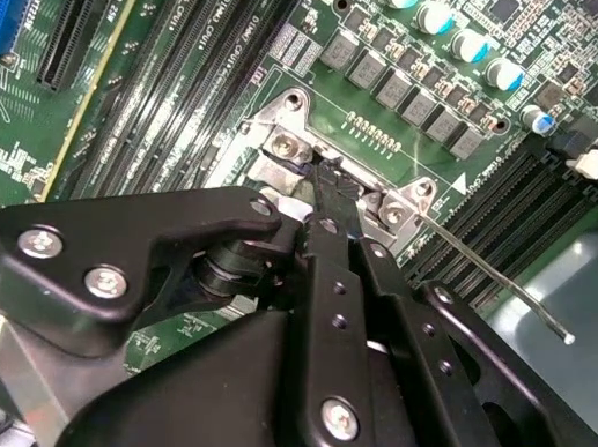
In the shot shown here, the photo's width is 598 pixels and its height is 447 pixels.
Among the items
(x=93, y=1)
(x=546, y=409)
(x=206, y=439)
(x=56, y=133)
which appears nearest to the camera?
(x=206, y=439)

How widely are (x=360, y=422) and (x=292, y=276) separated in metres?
0.05

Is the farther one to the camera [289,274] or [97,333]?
[289,274]

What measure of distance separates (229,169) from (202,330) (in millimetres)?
79

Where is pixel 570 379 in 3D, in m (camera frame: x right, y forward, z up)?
(0.092, 0.156, -0.053)

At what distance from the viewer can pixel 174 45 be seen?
139mm

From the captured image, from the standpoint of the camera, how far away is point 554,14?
0.14 meters

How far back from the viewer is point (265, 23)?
136 mm

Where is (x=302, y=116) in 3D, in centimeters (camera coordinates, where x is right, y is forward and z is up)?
(0.1, 15.0, 3.5)

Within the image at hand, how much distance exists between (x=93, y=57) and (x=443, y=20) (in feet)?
0.35

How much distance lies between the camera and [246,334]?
0.268 feet

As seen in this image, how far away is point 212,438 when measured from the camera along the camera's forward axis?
0.06 m

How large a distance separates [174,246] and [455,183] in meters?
0.11

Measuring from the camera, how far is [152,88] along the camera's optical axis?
0.476 ft

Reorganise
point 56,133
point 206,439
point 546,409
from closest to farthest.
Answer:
point 206,439 < point 546,409 < point 56,133

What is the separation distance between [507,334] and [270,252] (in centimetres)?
12.3

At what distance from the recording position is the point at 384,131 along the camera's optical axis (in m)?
0.15

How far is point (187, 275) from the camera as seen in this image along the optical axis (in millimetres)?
111

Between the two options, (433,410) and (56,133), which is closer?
(433,410)

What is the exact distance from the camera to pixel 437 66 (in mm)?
143

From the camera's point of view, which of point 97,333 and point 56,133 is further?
point 56,133

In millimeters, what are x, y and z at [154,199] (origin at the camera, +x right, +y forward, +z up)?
(-30, 96, 5)

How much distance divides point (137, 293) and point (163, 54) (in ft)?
0.31
